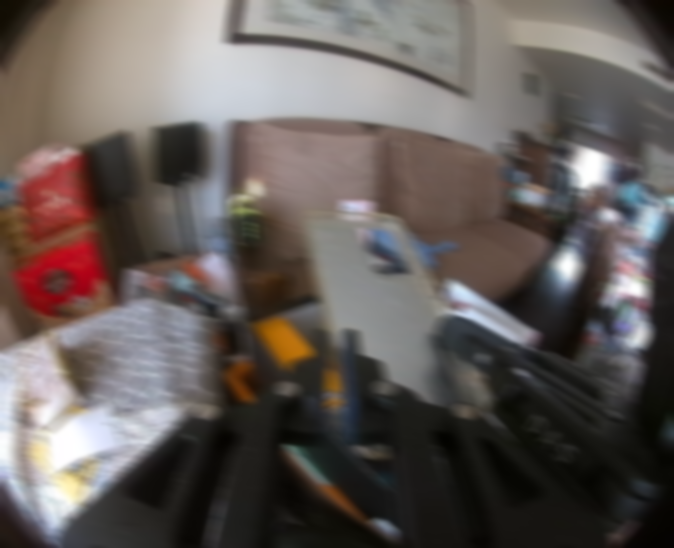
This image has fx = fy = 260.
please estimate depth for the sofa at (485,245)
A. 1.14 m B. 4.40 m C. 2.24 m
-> A.
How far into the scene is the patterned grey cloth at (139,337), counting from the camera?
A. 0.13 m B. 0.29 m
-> B.
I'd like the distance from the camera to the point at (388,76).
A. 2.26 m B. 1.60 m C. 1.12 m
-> C.
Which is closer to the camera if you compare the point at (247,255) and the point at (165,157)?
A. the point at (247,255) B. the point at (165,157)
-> A.
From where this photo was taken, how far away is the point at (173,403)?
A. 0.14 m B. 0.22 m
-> B.
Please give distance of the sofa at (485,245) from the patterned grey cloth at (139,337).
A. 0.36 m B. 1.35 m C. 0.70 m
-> B.
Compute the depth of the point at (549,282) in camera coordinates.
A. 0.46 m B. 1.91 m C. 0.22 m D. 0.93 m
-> B.
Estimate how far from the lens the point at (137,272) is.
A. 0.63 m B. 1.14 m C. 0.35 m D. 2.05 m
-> A.
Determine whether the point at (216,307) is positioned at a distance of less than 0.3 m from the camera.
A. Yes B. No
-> B.
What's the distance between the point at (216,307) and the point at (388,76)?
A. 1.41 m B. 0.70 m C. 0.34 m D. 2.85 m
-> A.
